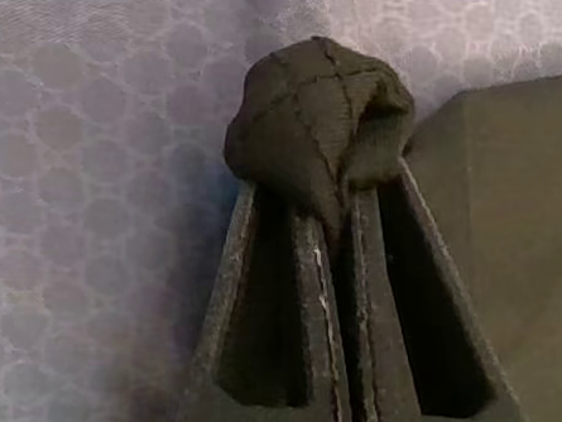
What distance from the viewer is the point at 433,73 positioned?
15.4 centimetres

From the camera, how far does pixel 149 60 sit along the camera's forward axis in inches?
5.10

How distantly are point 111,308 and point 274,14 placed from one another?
5.5 centimetres

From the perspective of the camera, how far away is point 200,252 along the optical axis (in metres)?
0.138

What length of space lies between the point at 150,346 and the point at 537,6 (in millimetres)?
98

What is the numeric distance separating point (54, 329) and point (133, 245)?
1.8cm

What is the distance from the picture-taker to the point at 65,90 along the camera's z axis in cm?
12.5

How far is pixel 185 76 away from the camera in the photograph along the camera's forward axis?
13.2 cm

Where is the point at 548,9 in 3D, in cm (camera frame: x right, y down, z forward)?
(5.2, -4.0, 16.2)

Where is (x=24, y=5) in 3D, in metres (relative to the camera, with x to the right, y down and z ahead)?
(-0.038, -0.031, 0.121)

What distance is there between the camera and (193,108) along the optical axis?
13.4cm

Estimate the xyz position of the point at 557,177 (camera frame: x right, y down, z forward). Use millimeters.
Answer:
(53, -7, 161)

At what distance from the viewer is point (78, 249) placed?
0.129m

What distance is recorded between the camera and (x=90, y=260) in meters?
0.130

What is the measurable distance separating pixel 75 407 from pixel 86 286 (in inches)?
0.78

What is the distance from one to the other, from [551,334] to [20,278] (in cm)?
10.3

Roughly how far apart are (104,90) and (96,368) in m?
0.045

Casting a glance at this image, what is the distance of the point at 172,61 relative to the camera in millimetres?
131
